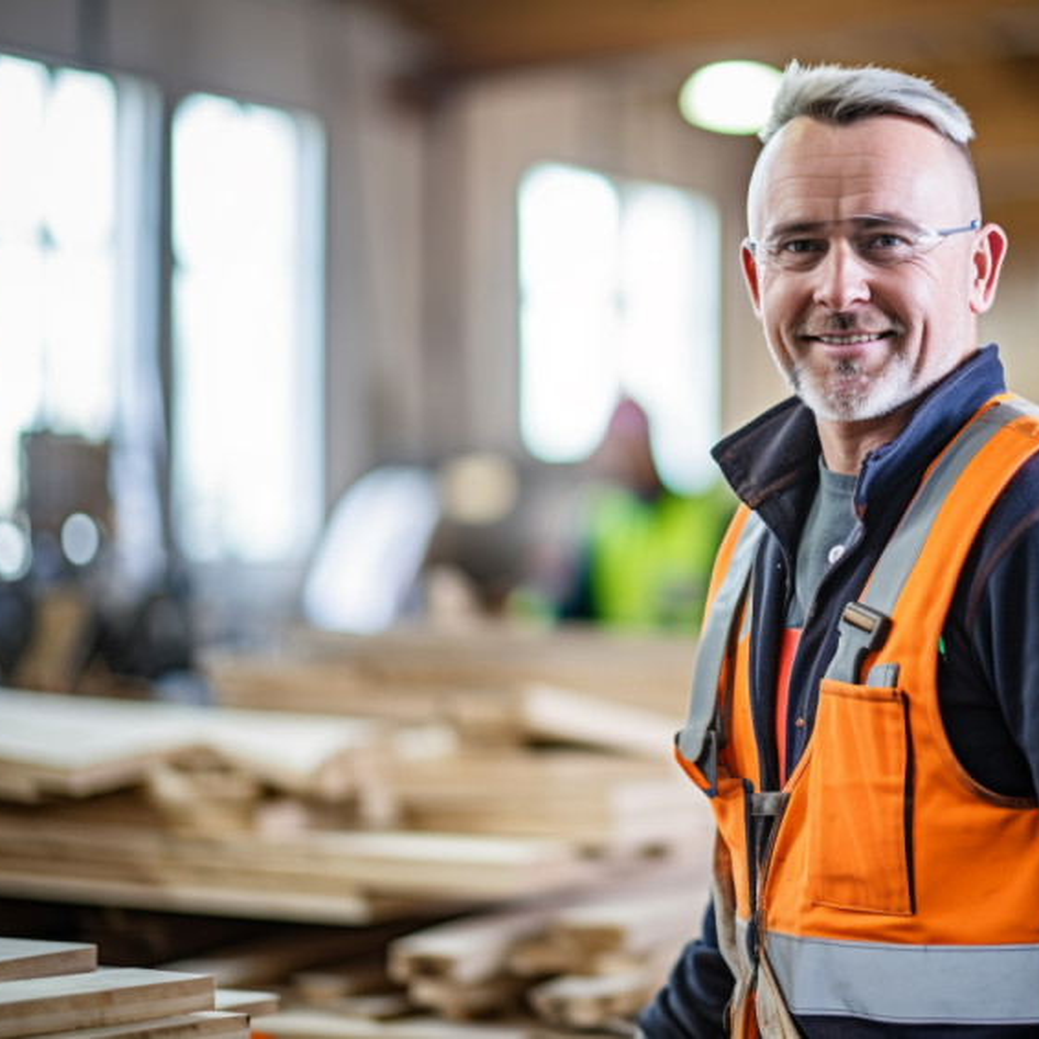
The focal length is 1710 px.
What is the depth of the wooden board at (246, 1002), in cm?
228.1
